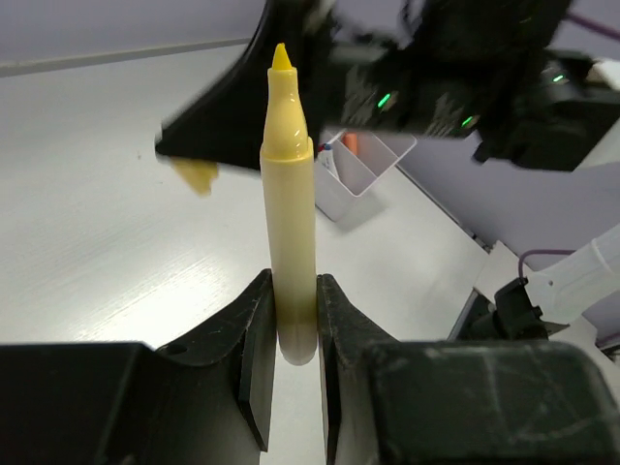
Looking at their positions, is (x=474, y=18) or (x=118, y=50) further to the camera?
(x=118, y=50)

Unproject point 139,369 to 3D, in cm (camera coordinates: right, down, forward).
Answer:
(-1.6, 1.2, 3.4)

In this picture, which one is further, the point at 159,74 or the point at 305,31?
the point at 159,74

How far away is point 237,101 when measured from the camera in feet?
0.722

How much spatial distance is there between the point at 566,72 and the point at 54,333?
474mm

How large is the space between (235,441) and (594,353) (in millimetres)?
896

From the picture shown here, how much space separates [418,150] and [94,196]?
645mm

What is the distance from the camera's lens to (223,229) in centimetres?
52.3

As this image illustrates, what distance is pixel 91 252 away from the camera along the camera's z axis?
0.424 m

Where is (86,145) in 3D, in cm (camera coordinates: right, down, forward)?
(-30.2, -12.3, 50.1)

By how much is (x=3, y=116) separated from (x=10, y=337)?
0.295 meters

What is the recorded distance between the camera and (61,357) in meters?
0.034

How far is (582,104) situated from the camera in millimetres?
229

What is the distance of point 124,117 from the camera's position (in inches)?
22.00

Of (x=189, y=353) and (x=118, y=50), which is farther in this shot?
(x=118, y=50)

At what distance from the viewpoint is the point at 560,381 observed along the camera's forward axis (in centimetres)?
3.3

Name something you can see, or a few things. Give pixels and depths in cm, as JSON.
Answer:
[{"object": "cream stick", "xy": [289, 194], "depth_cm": 10.6}]

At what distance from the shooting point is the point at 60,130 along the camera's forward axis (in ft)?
1.629
